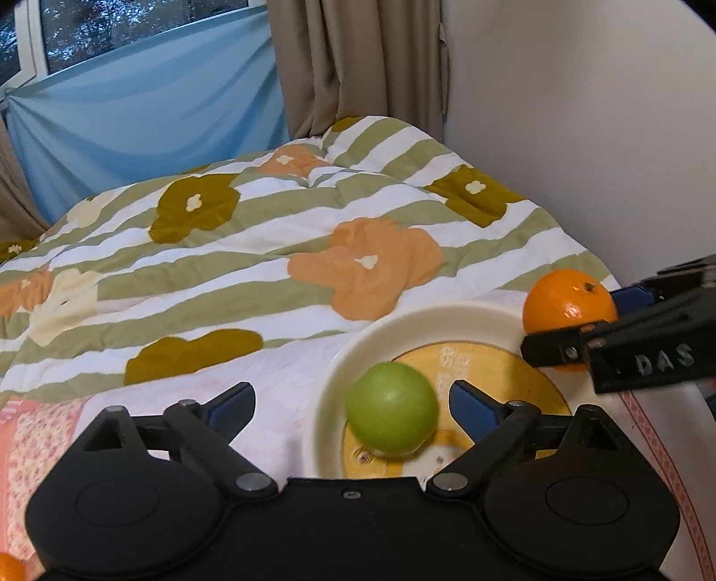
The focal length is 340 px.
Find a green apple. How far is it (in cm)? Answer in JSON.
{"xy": [392, 409], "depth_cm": 16.7}
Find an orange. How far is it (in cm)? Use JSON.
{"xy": [566, 304], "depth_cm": 14.6}
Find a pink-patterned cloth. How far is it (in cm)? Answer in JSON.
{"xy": [278, 371], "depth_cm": 24.9}
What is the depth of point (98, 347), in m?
0.519
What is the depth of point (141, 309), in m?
0.558
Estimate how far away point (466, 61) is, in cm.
89.2
